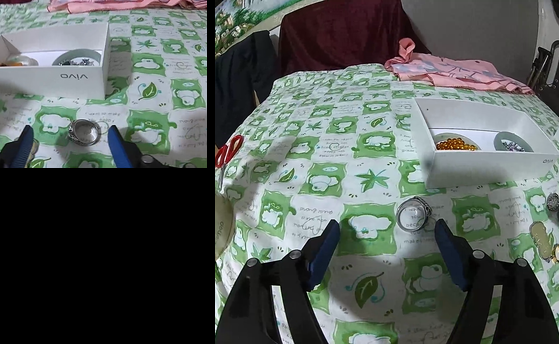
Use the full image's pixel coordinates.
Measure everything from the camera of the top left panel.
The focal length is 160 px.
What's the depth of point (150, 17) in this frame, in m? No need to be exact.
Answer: around 0.31 metres
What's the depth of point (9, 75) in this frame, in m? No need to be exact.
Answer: around 0.15 metres
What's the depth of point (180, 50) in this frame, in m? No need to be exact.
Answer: around 0.22 metres
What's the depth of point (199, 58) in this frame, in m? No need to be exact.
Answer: around 0.20 metres
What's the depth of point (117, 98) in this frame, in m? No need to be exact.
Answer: around 0.16 metres
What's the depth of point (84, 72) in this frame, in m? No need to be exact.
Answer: around 0.14 metres
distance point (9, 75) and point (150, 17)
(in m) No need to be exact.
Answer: around 0.29 metres
